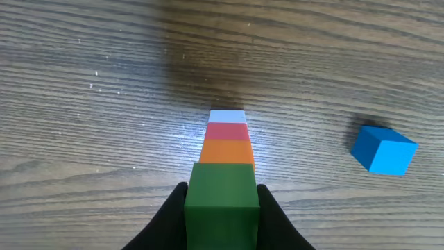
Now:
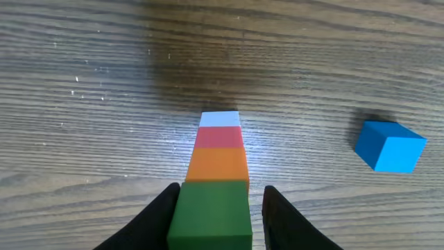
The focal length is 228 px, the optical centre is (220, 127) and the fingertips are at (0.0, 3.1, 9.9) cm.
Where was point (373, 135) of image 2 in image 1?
[369, 139]
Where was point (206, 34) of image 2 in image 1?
[219, 38]
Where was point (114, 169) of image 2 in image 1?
[123, 161]
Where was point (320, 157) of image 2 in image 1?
[319, 158]
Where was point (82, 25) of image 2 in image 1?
[106, 24]
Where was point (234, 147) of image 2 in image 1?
[241, 140]
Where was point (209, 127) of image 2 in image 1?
[218, 123]
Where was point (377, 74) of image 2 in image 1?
[374, 82]
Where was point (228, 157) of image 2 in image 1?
[236, 147]
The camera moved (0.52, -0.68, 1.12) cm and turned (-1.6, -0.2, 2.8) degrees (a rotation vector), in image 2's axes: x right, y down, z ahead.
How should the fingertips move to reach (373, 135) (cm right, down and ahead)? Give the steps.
Same point in image 1: (369, 139)
Lens distortion: small
Without the rotation = (369, 139) rotated by (1.6, 0.2, -2.8) degrees = (370, 125)
Shift in y = 125 − 135 = -10 px
Pixels from centre = 125 − 127 = -2 px
Depth = (focal length × move down − pixels from centre × move ahead) ÷ shift = (228 × (-0.68) − (-2) × 1.12) ÷ (-10) = (-155.04 − (-2.24)) ÷ (-10) = -152.8 ÷ (-10) = 15.3 cm
Right of the camera = (x − centre x) × depth ÷ focal length = (373 − 220) × 15.3 ÷ 228 = 10.3 cm
Down from the camera = (y − centre y) × depth ÷ focal length = (135 − 127) × 15.3 ÷ 228 = 0.5 cm
Offset = (right, down, depth) − fingertips = (10.3, 0.5, 15.3) − (0.0, 3.1, 9.9) = (10.3, -2.6, 5.4) cm
Would the fingertips close on that exact spot? no
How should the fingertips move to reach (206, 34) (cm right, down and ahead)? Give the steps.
Same point in image 1: (219, 38)
Lens distortion: small
Without the rotation = (219, 38) rotated by (1.6, 0.2, -2.8) degrees = (215, 31)
Shift in x = 215 − 206 = 9 px, too small to triangulate
Estimated depth ≈ 14.1 cm
Right of the camera = (x − centre x) × depth ÷ focal length = (206 − 220) × 14.1 ÷ 228 = -0.9 cm
Down from the camera = (y − centre y) × depth ÷ focal length = (34 − 127) × 14.1 ÷ 228 = -5.8 cm
Offset = (right, down, depth) − fingertips = (-0.9, -5.8, 14.1) − (0.0, 3.1, 9.9) = (-0.9, -8.9, 4.2) cm
Would the fingertips close on that exact spot? no
